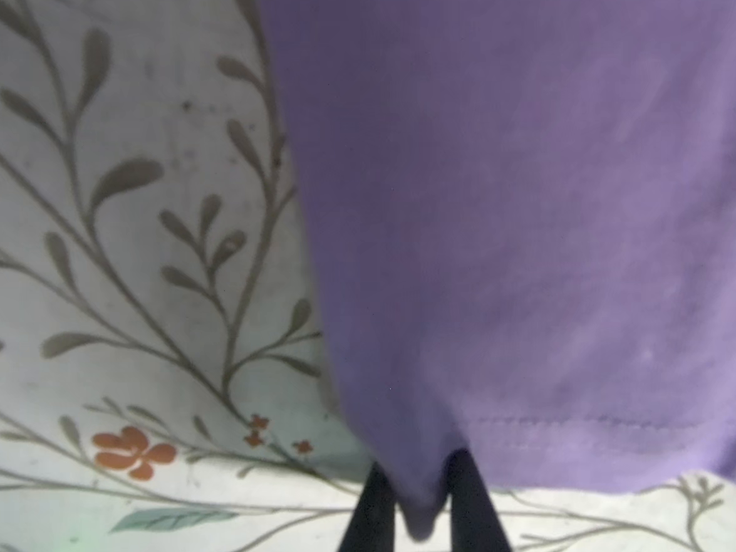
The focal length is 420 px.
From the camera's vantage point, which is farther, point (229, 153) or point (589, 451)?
point (589, 451)

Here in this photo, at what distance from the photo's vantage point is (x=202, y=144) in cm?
6.5

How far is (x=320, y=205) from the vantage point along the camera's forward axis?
0.224ft

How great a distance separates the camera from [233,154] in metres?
0.065

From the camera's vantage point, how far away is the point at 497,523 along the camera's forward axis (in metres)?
0.073

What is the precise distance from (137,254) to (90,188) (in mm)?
12

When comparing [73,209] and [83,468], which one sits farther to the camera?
[83,468]

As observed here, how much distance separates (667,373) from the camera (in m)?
0.078

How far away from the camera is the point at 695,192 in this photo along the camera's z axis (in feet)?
0.184

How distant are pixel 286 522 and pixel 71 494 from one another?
1.89 inches

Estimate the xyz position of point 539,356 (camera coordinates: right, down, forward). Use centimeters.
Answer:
(3.3, 1.4, 8.0)

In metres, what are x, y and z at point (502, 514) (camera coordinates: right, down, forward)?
(0.034, 0.055, 0.108)

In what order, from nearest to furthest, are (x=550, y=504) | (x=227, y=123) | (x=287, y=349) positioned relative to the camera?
(x=227, y=123)
(x=287, y=349)
(x=550, y=504)

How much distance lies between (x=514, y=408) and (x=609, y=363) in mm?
21

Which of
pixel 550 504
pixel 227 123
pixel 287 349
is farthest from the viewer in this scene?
pixel 550 504

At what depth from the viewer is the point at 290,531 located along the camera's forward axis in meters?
0.113

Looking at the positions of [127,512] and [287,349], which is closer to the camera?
[287,349]

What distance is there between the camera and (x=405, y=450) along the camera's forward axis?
9.3cm

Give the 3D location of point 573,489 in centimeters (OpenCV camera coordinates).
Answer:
(4.9, 4.7, 9.9)

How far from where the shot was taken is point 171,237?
0.240ft

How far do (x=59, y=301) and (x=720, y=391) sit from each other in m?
0.126

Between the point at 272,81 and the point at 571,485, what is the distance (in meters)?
0.102

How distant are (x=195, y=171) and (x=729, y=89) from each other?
0.077 metres
